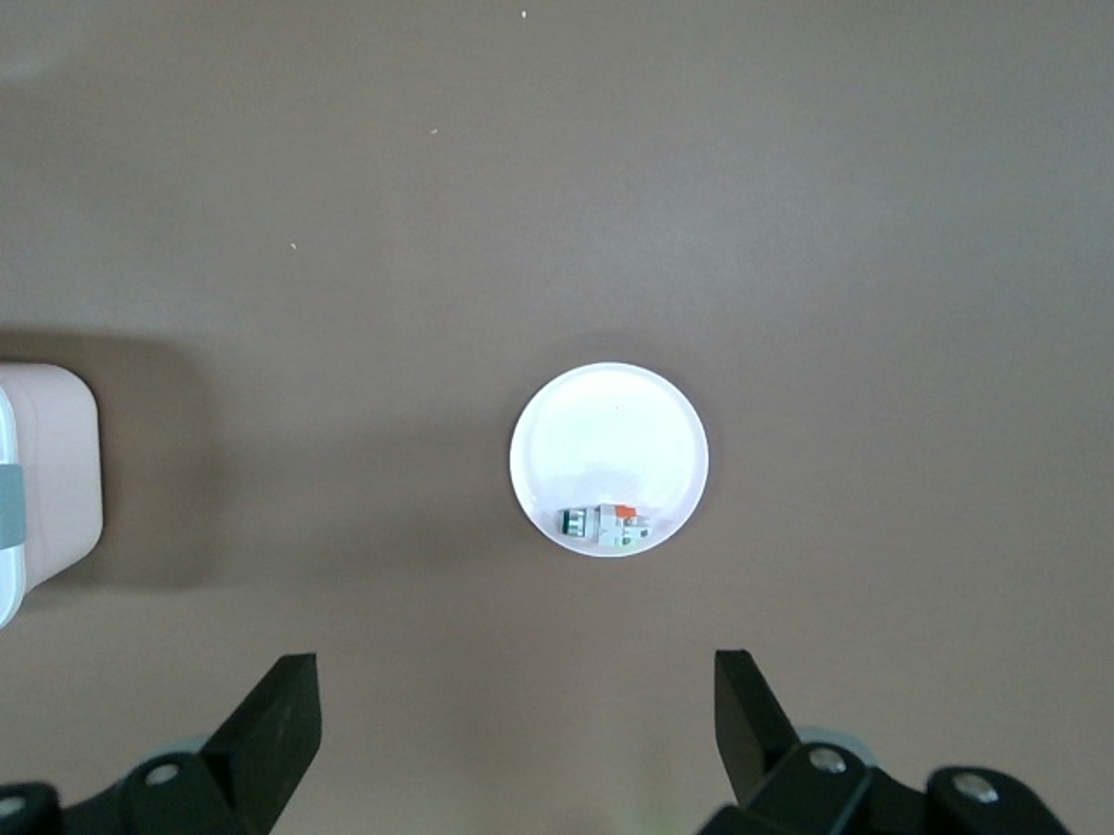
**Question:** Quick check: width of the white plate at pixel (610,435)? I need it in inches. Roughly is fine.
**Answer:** Approximately 7 in.

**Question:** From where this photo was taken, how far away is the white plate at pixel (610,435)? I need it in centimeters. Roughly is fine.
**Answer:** Approximately 64 cm.

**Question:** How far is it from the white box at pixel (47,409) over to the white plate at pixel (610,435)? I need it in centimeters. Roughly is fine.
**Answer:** Approximately 49 cm.

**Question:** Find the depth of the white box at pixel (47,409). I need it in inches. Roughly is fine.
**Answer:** Approximately 22 in.

